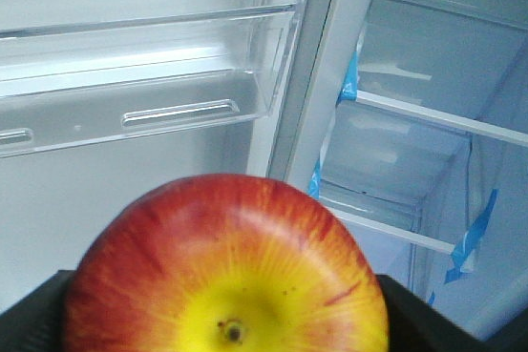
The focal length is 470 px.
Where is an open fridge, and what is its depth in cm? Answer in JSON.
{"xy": [418, 167], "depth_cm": 107.2}
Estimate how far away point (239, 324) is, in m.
0.093
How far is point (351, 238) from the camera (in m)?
0.105
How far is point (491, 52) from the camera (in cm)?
84.8
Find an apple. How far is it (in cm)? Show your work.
Location: (224, 309)
Opposite edges: (67, 303), (384, 303)
Span in pixels = 384 - 67 = 317 px
Actual span ≈ 6.5 cm
Distance = focal length × actual span / span in pixels = 470 × 6.5 / 317 = 9.6 cm
